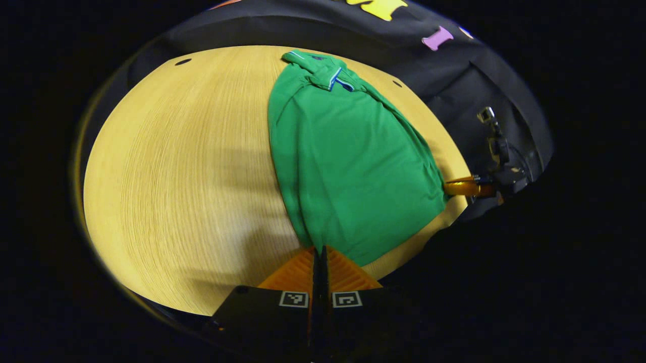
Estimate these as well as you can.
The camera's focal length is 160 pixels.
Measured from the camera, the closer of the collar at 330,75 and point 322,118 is point 322,118.
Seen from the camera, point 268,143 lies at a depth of 17.2 centimetres.
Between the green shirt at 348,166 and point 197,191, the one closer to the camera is point 197,191.
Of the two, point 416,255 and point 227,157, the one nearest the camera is point 227,157.
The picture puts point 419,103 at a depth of 51.9 centimetres.
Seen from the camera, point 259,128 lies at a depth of 17.6 centimetres.
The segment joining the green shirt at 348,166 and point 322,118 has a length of 9.1 centimetres.
